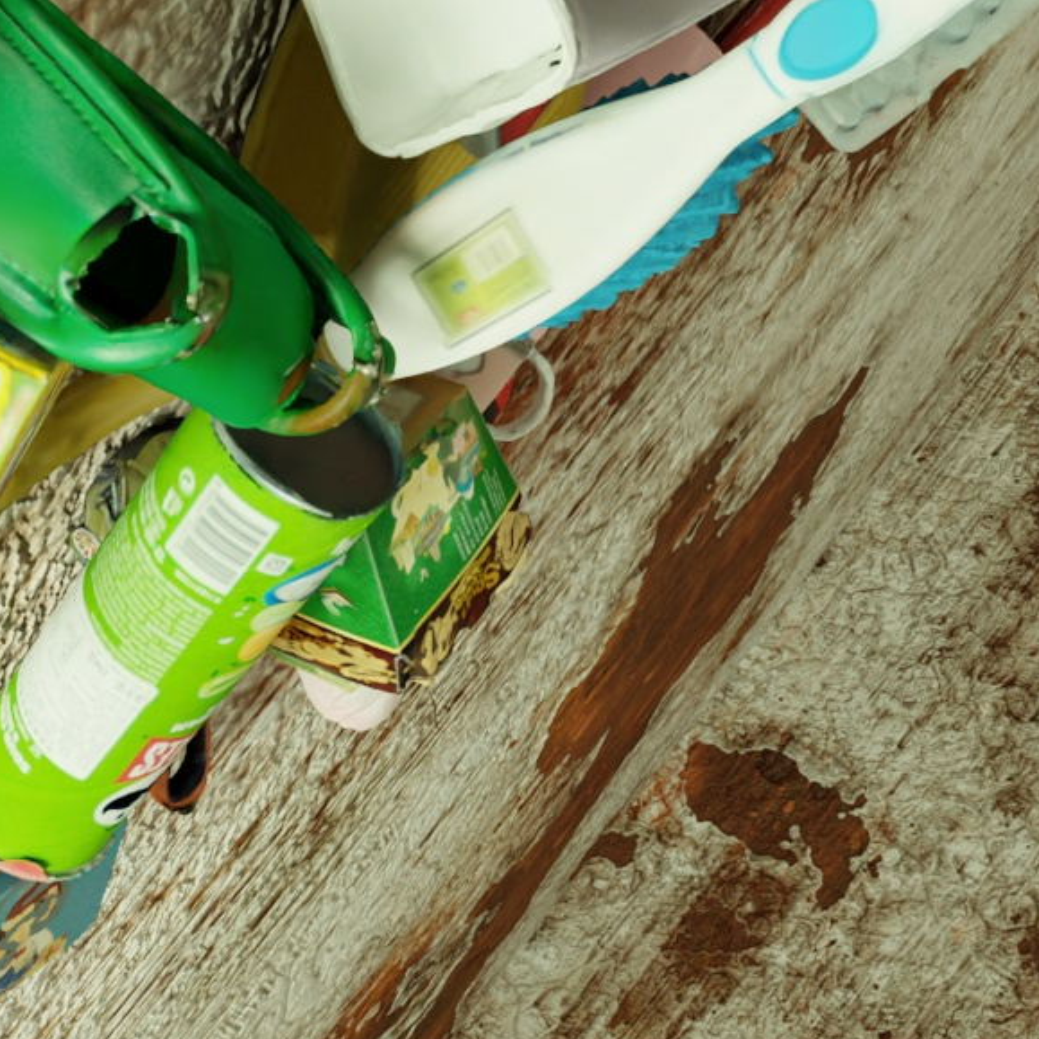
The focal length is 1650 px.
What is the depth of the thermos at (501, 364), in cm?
72.4
